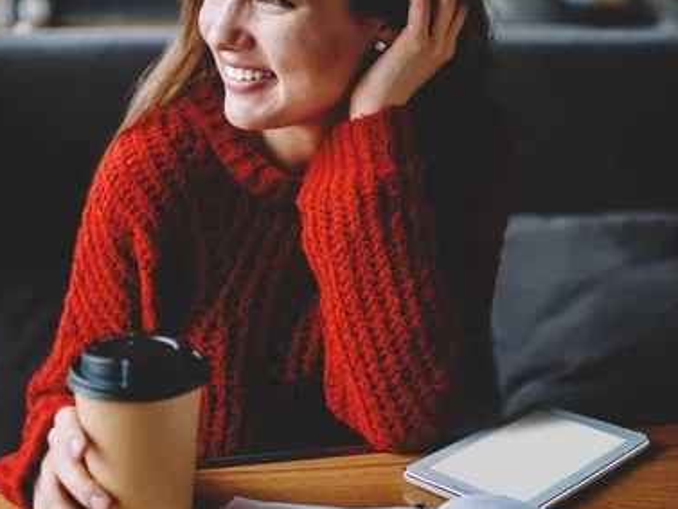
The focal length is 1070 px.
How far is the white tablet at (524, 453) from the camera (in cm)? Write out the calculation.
Opposite edges: (403, 475), (648, 439)
Physical span: about 22.4 cm
Apparent span = sqrt((648 - 403)^2 + (475 - 439)^2) = 248 px
Distance from the camera = focal length * physical span / apparent span = 1070 * 22.4 / 248 = 96.6 cm
